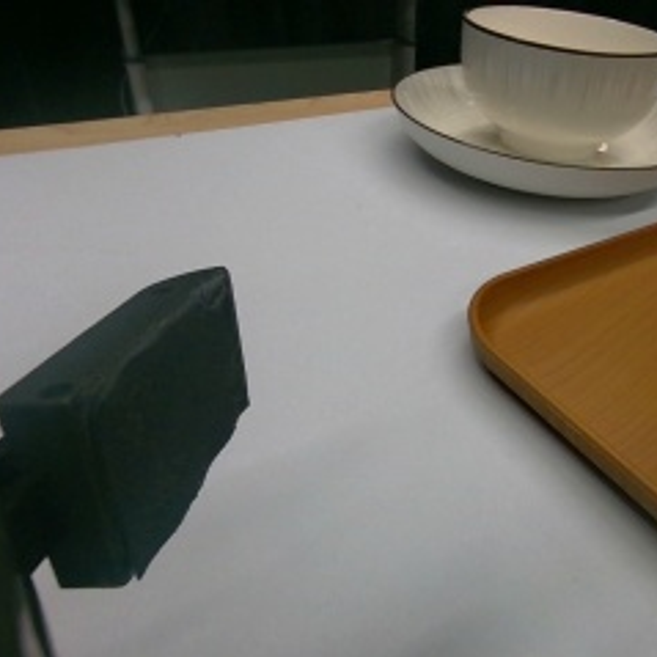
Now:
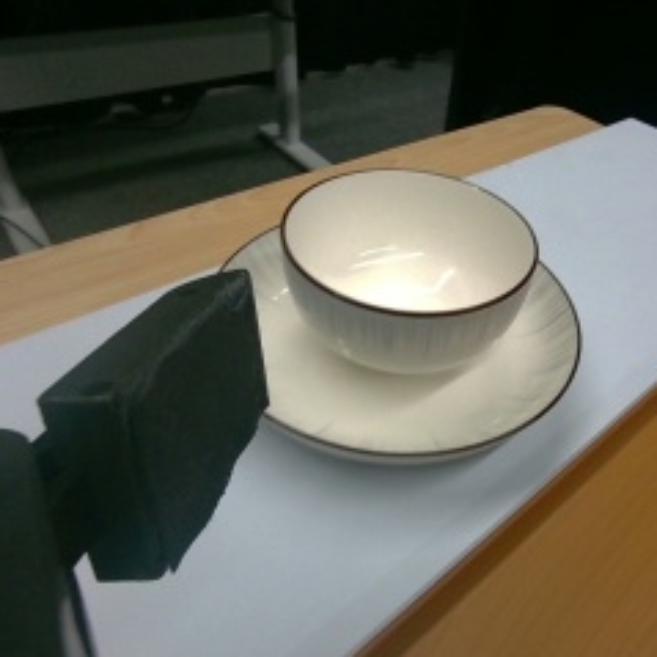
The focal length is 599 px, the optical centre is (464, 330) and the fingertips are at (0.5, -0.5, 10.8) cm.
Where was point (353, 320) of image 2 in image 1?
[525, 62]
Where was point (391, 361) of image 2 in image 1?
[550, 117]
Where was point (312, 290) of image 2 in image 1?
[493, 41]
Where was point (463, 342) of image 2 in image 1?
[613, 94]
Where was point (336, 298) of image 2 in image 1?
[513, 42]
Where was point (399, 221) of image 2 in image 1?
[555, 27]
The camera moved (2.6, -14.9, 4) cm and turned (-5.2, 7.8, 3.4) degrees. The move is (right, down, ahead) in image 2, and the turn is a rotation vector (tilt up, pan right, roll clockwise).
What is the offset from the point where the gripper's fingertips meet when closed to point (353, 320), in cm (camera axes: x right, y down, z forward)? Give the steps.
In image 1: (525, 62)
Lens distortion: small
Without the rotation = (525, 62) rotated by (5.2, -7.8, -3.4) degrees = (426, -6)
Shift in y = -6 − 320 = -326 px
Pixels from centre = -6 − 330 = -336 px
Depth = (focal length × move down − pixels from centre × move ahead) ÷ shift = (599 × (-14.9) − (-336) × 4) ÷ (-326) = (-8925.1 − (-1344)) ÷ (-326) = -7581.1 ÷ (-326) = 23.3 cm
Right of the camera = (x − centre x) × depth ÷ focal length = (353 − 464) × 23.3 ÷ 599 = -4.3 cm
Down from the camera = (y − centre y) × depth ÷ focal length = (320 − 330) × 23.3 ÷ 599 = -0.4 cm
From the fingertips = (right, down, depth) − fingertips = (-4.3, -0.4, 23.3) − (0.5, -0.5, 10.8) = (-4.8, 0.1, 12.5) cm
Is that point where the fingertips would close? no
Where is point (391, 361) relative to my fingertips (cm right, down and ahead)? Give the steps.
In image 1: (550, 117)
Lens distortion: small
Without the rotation = (550, 117) rotated by (5.2, -7.8, -3.4) degrees = (455, 53)
Shift in y = 53 − 361 = -308 px
Pixels from centre = 53 − 330 = -277 px
Depth = (focal length × move down − pixels from centre × move ahead) ÷ shift = (599 × (-14.9) − (-277) × 4) ÷ (-308) = (-8925.1 − (-1108)) ÷ (-308) = -7817.1 ÷ (-308) = 25.4 cm
Right of the camera = (x − centre x) × depth ÷ focal length = (391 − 464) × 25.4 ÷ 599 = -3.1 cm
Down from the camera = (y − centre y) × depth ÷ focal length = (361 − 330) × 25.4 ÷ 599 = 1.3 cm
From the fingertips = (right, down, depth) − fingertips = (-3.1, 1.3, 25.4) − (0.5, -0.5, 10.8) = (-3.6, 1.8, 14.6) cm
Is that point where the fingertips would close? no
